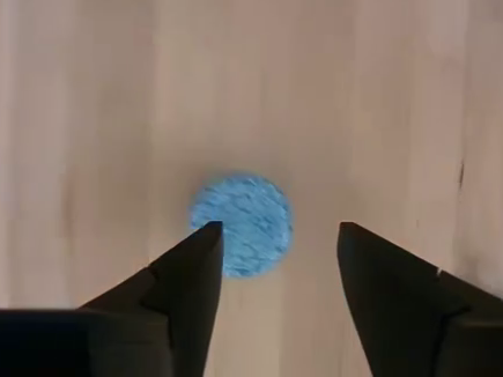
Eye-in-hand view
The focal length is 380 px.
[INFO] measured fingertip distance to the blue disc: 108 millimetres
